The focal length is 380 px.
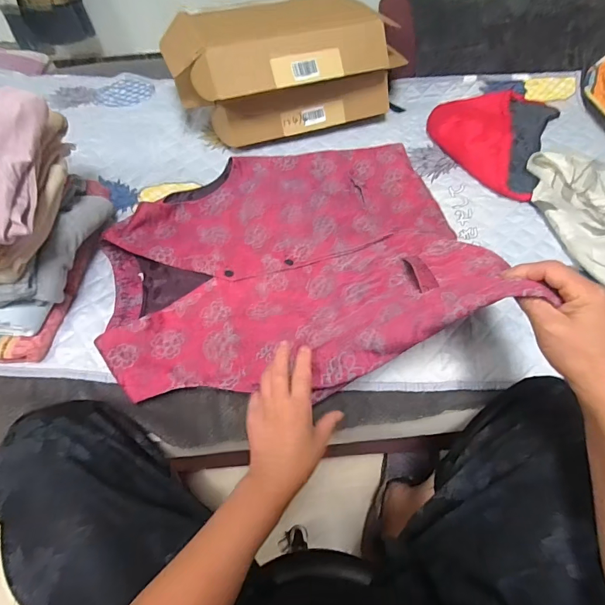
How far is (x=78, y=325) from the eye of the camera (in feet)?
1.94

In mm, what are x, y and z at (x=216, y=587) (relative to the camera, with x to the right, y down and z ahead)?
(-77, 256, 360)

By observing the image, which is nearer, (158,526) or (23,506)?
(23,506)

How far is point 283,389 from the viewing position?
0.46 metres

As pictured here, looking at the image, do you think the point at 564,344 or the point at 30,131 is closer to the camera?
the point at 564,344

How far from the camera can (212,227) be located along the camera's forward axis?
689mm

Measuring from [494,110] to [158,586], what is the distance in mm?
1016

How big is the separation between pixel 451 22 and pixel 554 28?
260 mm

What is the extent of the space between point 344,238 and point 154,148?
19.65 inches

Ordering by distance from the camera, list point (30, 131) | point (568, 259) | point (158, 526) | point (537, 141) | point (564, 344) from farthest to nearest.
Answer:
point (537, 141)
point (568, 259)
point (30, 131)
point (158, 526)
point (564, 344)

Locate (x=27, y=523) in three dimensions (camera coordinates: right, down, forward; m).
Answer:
(-0.262, 0.210, 0.382)

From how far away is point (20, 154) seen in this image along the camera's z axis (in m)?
0.50

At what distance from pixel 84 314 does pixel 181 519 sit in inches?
13.27

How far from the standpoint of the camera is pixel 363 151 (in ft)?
2.57

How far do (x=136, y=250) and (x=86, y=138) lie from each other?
40.7 cm

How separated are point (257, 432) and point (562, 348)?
1.066ft

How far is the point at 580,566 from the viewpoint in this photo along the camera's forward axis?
37.3cm

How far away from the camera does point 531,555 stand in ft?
1.30

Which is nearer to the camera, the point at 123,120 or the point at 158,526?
the point at 158,526

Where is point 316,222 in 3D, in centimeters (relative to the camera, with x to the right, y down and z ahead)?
(2.5, -14.6, 68.4)

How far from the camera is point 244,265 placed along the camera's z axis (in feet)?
2.09

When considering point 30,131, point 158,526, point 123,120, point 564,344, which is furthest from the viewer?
point 123,120

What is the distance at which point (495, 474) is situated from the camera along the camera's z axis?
0.46m
